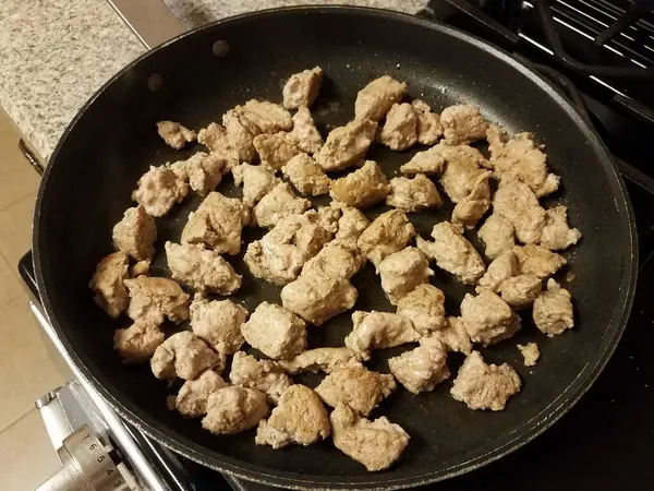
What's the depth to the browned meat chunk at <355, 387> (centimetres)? approximately 47.3 cm
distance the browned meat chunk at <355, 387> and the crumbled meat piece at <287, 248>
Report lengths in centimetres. approximately 8.7 cm
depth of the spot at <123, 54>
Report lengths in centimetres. approximately 57.4 cm
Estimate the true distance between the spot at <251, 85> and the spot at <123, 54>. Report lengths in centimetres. approximately 7.6 cm
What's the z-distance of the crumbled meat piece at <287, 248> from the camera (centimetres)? approximately 51.5 cm
